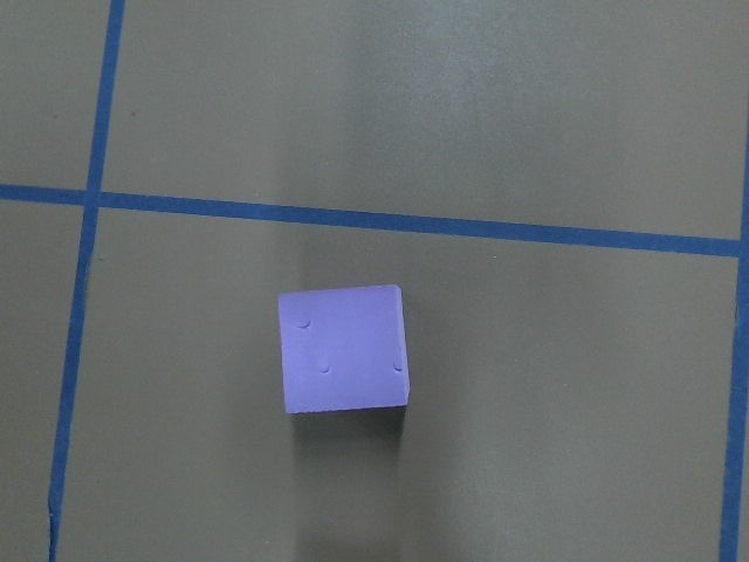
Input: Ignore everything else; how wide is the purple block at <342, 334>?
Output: 0.061 metres
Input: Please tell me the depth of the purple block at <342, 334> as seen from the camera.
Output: 0.270 metres
